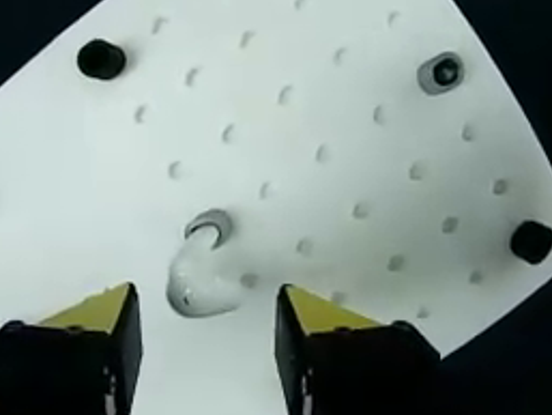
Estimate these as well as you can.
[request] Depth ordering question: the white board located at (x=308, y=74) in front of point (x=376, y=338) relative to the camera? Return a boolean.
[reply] false
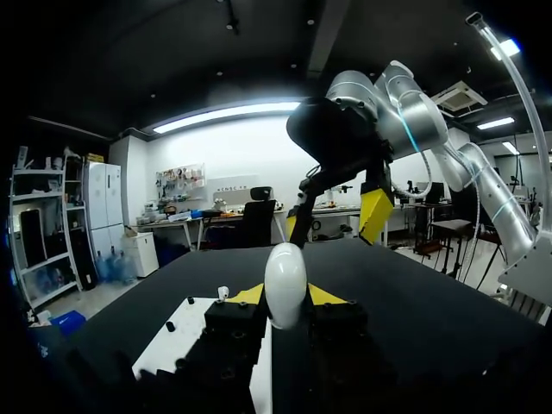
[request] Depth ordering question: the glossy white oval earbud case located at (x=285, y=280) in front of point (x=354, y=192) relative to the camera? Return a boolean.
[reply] true
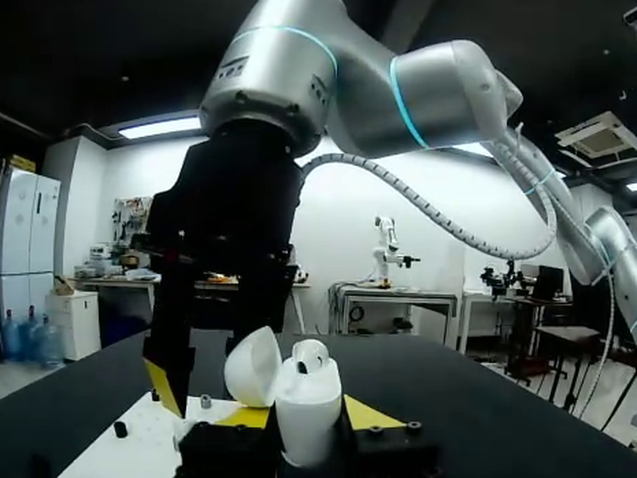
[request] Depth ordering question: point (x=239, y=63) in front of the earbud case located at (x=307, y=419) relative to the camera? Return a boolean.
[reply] false
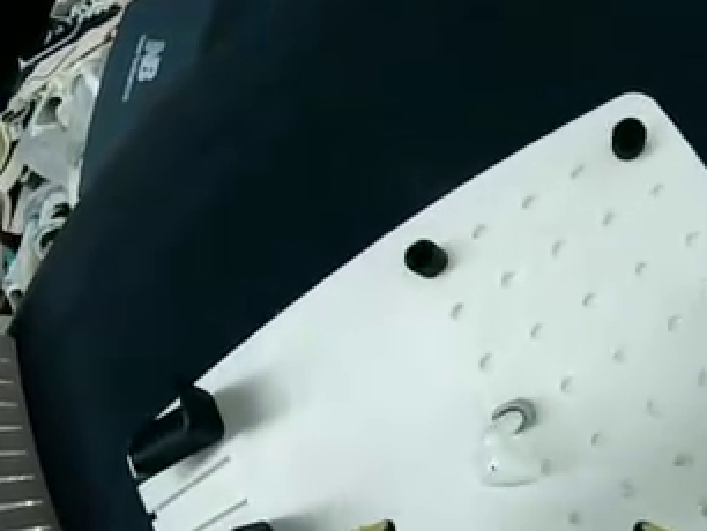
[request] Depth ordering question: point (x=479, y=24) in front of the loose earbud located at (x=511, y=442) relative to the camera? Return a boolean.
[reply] false
